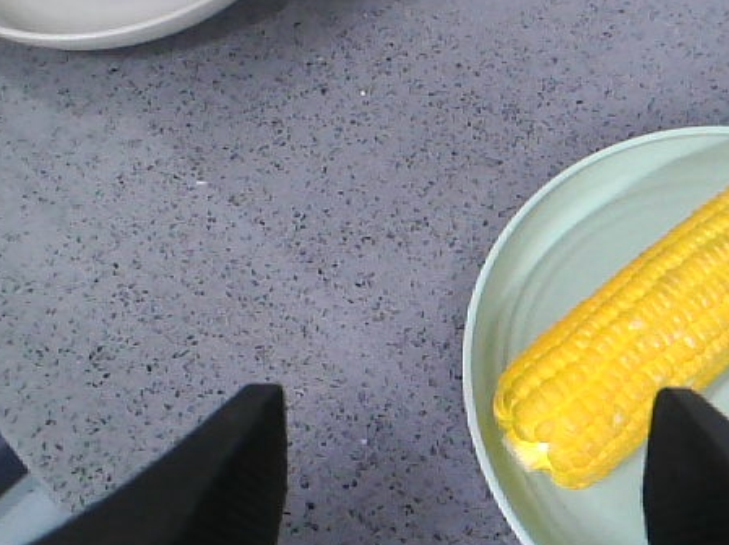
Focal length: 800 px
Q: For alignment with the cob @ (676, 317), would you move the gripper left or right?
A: Right.
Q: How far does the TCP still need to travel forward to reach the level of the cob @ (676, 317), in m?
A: 0.130 meters.
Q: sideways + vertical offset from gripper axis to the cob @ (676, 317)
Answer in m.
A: 0.067 meters to the right, then 0.044 meters down.
